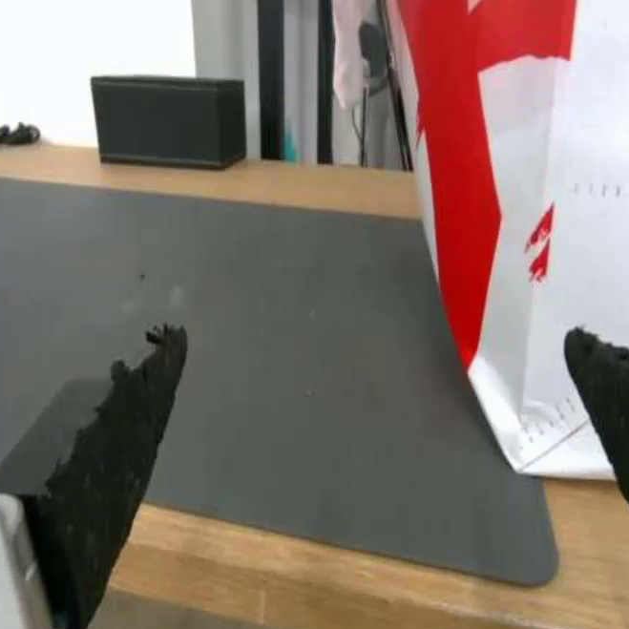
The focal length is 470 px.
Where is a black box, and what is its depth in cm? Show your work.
Pixel: (154, 120)
Endpoints: (96, 118), (244, 124)
Size in pixels = √((244 − 96)² + (124 − 118)²) = 148 px
Actual size ≈ 22.8 cm
Distance = focal length × actual size ÷ size in pixels = 470 × 22.8 ÷ 148 = 72.4 cm
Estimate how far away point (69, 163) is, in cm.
72.7
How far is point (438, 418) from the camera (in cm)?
26.2
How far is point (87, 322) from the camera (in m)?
0.328
